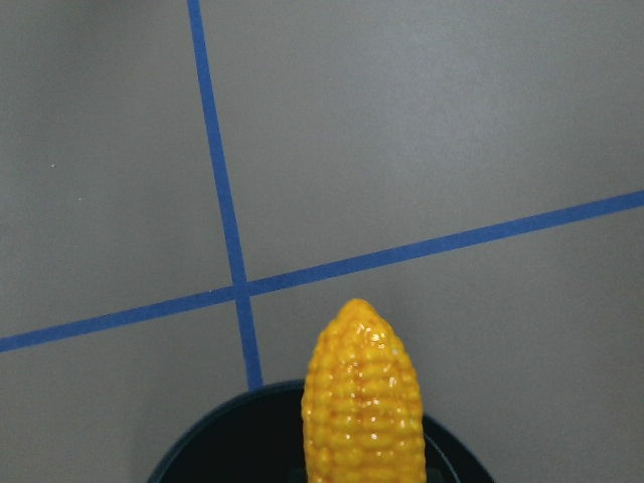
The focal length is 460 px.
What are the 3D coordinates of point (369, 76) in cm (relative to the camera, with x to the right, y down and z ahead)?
(3.5, -12.1, 34.6)

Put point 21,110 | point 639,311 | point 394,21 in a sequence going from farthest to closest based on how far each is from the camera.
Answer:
point 21,110 → point 394,21 → point 639,311

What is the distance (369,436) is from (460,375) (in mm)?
122

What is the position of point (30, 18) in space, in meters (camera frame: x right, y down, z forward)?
(-0.257, -0.195, 0.407)

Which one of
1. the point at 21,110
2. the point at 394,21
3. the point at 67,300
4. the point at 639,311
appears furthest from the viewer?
the point at 21,110

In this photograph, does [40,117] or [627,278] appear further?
[40,117]

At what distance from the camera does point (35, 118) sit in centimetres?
37.6

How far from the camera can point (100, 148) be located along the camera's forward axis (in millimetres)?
360

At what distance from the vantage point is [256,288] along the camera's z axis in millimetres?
314

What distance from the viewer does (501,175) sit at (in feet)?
1.023

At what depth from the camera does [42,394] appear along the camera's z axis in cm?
31.3

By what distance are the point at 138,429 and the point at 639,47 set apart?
16.85 inches

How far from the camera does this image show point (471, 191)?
1.022 ft

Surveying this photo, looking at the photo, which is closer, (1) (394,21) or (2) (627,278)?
(2) (627,278)

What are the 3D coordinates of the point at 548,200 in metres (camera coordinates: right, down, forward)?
(0.148, -0.026, 0.303)

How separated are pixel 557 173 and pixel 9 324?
39.5 centimetres

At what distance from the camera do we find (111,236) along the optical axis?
13.34 inches

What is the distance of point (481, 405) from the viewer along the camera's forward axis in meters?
0.276

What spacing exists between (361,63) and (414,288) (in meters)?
0.174

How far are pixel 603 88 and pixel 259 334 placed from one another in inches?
11.38

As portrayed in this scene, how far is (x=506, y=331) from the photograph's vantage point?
28.6 cm

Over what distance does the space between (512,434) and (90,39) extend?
0.434 meters

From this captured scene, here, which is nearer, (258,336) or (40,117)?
(258,336)
